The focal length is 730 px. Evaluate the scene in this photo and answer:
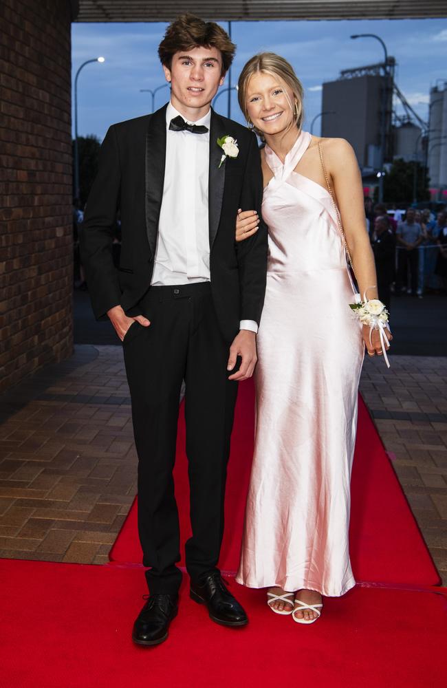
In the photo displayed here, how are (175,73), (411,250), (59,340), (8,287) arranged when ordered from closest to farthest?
(175,73), (8,287), (59,340), (411,250)

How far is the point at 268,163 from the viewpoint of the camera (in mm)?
2920

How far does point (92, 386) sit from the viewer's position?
6.70 meters

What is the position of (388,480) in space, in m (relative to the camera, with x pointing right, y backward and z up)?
(0.99, -4.36, -0.81)

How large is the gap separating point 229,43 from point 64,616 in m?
2.22

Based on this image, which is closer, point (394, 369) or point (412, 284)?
point (394, 369)

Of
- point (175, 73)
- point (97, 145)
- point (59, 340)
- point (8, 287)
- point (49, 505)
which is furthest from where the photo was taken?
point (97, 145)

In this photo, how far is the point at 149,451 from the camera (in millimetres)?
2799

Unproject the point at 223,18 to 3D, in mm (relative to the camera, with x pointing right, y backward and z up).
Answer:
(4, -9016, 4009)

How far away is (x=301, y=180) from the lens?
9.21ft

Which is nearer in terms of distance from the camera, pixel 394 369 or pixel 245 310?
pixel 245 310

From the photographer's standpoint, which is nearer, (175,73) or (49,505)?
(175,73)

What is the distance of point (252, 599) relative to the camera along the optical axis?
3.01 m

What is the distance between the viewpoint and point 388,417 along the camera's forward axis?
5836mm

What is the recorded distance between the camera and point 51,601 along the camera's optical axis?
2918 mm

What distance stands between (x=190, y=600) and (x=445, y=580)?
1.12m

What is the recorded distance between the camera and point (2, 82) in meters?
5.94

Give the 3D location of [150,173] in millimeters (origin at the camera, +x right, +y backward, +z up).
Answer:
(-257, -2590, 604)

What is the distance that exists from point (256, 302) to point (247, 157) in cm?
54

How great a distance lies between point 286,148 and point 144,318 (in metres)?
0.89

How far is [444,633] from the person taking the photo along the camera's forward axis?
8.97 ft

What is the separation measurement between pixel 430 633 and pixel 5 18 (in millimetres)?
5587

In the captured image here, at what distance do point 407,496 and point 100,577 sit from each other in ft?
6.20
